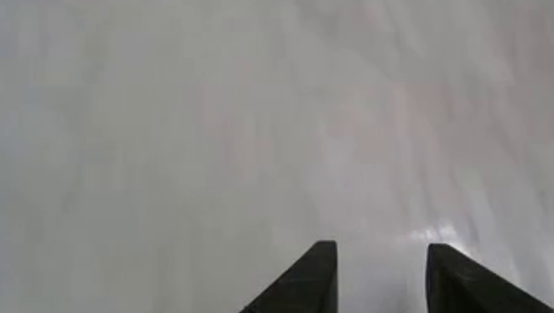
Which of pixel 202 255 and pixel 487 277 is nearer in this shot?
pixel 487 277

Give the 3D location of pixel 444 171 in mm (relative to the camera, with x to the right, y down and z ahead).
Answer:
(47, 4, 146)

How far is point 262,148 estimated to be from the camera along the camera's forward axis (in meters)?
0.16

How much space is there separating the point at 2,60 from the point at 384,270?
13.8 cm

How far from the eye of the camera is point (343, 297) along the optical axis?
136mm

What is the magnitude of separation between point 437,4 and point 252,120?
0.07 meters

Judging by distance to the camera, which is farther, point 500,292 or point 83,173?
point 83,173

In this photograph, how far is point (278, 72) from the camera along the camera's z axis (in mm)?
166

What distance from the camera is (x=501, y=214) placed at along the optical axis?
5.47 inches

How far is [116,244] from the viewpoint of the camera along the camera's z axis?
151 millimetres

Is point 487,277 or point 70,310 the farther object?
point 70,310

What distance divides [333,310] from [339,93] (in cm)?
8.4

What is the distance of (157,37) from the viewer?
177 mm

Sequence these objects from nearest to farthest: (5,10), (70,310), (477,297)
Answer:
(477,297), (70,310), (5,10)

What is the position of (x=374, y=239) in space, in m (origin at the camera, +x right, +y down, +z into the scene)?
(0.026, 0.022, 0.141)

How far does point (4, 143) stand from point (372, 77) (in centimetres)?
11.2

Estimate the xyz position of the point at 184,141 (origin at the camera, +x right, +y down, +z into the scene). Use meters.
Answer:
(-0.026, -0.004, 0.160)

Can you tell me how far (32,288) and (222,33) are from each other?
0.302ft

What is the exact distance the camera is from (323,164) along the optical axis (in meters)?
0.15

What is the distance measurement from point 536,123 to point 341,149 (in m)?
0.06

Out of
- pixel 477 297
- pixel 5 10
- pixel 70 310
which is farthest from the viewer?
pixel 5 10

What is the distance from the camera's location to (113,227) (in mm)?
153

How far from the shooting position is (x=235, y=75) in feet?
0.55
